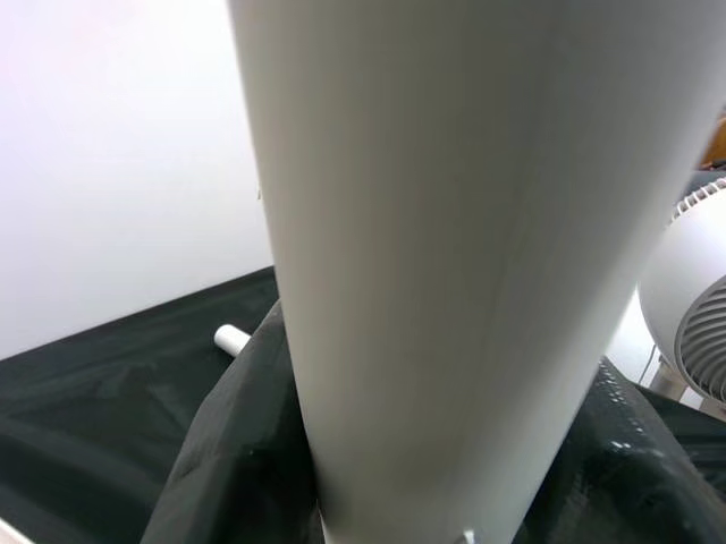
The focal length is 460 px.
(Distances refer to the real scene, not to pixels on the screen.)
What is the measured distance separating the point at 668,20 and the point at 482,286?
0.029 metres

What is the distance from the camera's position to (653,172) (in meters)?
0.047

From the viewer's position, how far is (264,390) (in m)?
0.062

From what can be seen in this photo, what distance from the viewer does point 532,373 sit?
0.059m

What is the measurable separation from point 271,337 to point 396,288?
27 millimetres

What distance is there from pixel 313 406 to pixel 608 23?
51 mm

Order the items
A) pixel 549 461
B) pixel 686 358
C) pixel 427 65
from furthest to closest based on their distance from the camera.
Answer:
pixel 686 358, pixel 549 461, pixel 427 65

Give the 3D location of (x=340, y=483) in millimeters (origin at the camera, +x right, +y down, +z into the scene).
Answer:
(-4, 28, 61)

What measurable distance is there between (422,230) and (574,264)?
1.8 centimetres

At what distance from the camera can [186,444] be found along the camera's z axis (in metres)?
0.061

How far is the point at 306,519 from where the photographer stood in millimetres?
63

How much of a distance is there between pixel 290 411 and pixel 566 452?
3.7 cm

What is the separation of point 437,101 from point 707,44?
0.077ft

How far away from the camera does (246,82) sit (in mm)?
50

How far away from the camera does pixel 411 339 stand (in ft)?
0.184

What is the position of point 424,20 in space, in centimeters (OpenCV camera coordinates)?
(0.5, -2.1, 3.9)

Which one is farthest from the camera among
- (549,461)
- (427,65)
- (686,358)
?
(686,358)

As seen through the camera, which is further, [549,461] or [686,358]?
[686,358]

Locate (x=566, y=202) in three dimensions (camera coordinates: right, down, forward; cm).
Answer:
(2.0, -0.7, 4.7)

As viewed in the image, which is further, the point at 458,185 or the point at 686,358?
the point at 686,358

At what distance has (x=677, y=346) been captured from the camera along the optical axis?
43.0 centimetres

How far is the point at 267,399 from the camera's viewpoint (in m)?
0.061

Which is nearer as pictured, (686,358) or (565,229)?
(565,229)
